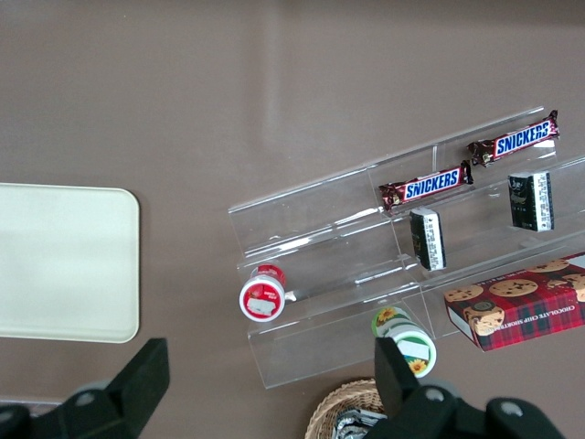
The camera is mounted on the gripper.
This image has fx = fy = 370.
Estimate the camera's range to the spot at pixel (101,319).
(A) 0.604 m (B) 0.423 m (C) 0.864 m
Answer: (A)
For this image, determine the depth of the spot at pixel (493,144).
(A) 0.242 m (B) 0.492 m (C) 0.059 m (D) 0.119 m
Answer: (B)
distance from camera to the spot at pixel (480,170)?
(A) 0.549 m (B) 0.329 m (C) 0.119 m (D) 0.198 m
Answer: (A)
What's the z-distance of the spot at pixel (151,34) from the camera?
(A) 0.889 m (B) 0.343 m (C) 0.552 m
Answer: (C)
